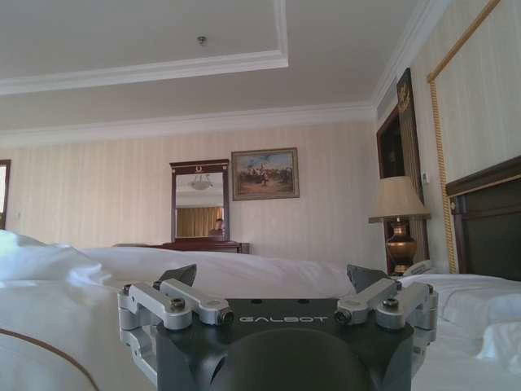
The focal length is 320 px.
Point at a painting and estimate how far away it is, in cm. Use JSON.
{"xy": [266, 173], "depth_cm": 378.1}
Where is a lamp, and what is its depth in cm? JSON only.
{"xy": [399, 201], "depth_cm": 225.3}
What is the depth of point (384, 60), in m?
2.90
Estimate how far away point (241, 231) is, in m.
3.74
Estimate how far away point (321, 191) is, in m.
3.68
